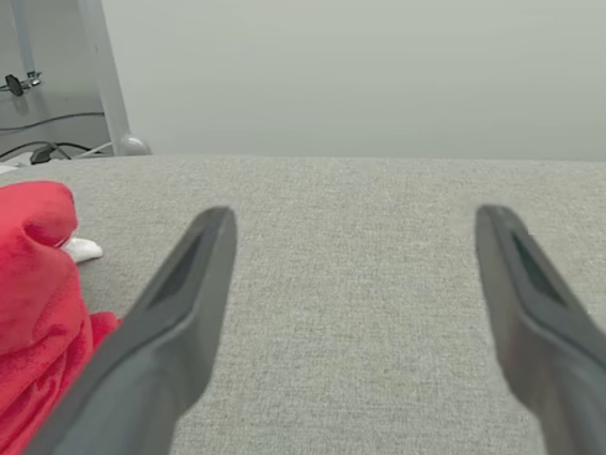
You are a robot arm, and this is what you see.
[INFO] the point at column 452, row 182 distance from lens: 44.0 cm
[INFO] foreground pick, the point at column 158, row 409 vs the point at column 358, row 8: The point at column 158, row 409
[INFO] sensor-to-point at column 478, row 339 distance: 30.3 cm
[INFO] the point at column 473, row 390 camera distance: 28.0 cm
